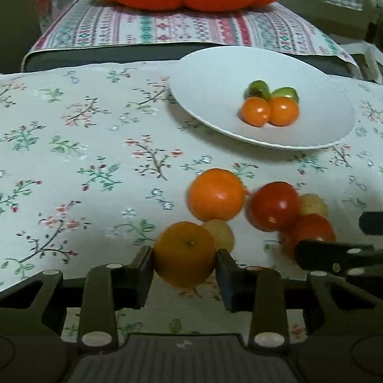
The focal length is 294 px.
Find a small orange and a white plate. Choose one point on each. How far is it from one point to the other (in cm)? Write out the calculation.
Small orange: pixel (183, 254), depth ≈ 14.3 cm
White plate: pixel (212, 83), depth ≈ 33.3 cm
Gap across the image ≈ 16.0 cm
Depth gap = 33.3 - 14.3 = 19.0 cm
Distance = sqrt(gap across the image^2 + depth gap^2) = sqrt(16.0^2 + 19.0^2) = 24.8 cm
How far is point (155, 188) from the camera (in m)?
0.25
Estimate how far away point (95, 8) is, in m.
0.44
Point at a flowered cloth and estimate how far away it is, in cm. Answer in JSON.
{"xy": [43, 154], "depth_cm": 26.8}
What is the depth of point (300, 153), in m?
0.29
